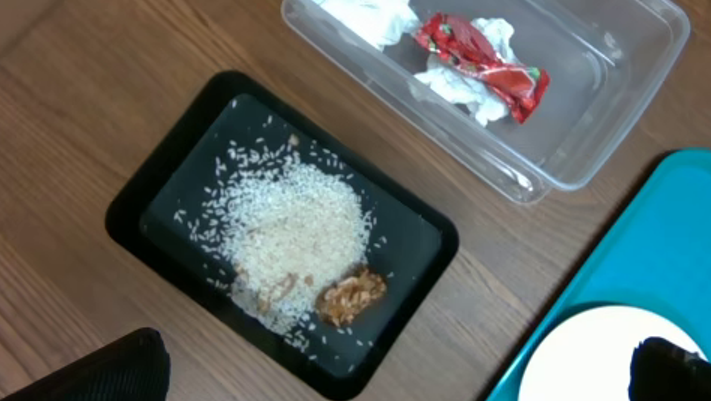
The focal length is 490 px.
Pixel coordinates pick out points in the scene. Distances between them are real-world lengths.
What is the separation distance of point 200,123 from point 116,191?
0.10 meters

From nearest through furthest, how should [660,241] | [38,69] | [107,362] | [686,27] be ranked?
1. [107,362]
2. [686,27]
3. [660,241]
4. [38,69]

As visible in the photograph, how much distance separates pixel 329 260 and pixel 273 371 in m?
0.11

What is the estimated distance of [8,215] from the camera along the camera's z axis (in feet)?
1.59

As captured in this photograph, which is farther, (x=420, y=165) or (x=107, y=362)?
(x=420, y=165)

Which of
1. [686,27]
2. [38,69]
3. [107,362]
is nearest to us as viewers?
[107,362]

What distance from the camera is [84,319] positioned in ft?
1.55

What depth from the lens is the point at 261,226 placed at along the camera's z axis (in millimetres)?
470

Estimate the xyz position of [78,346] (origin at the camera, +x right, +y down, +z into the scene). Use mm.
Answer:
(-249, 132, 470)

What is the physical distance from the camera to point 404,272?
1.503ft

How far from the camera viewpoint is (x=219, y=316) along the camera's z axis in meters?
0.46

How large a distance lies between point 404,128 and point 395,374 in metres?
0.23

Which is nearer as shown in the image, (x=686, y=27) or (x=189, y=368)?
(x=686, y=27)

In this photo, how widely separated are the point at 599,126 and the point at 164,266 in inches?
16.55

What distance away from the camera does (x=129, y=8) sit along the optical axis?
0.50 meters

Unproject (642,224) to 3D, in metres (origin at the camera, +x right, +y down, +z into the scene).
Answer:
(0.281, 0.024, 0.451)

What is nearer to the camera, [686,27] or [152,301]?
[686,27]

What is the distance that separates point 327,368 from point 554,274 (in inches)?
9.06

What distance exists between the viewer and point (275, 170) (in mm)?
474

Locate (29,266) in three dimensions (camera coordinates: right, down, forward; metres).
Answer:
(-0.299, 0.060, 0.479)

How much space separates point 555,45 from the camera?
1.537 ft

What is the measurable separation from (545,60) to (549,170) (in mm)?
112

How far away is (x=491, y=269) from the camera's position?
0.46 metres
